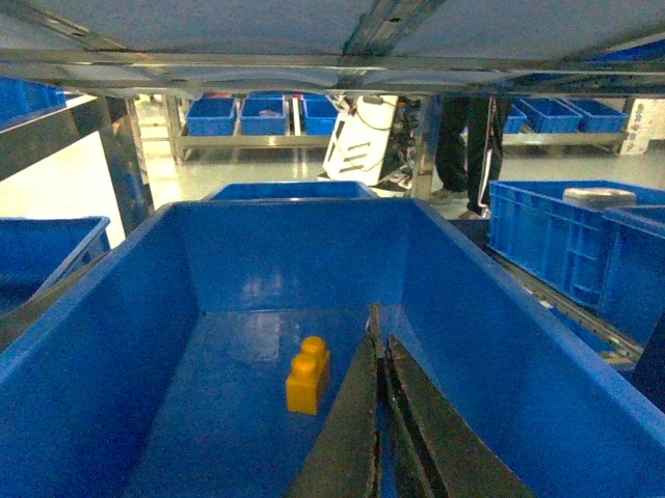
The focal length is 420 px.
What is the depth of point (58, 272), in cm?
83.6
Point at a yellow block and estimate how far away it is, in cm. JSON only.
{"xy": [308, 381], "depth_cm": 42.1}
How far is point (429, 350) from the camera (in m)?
0.510
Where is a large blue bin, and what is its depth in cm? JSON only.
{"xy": [303, 270], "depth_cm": 61.9}
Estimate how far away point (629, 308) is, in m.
0.603
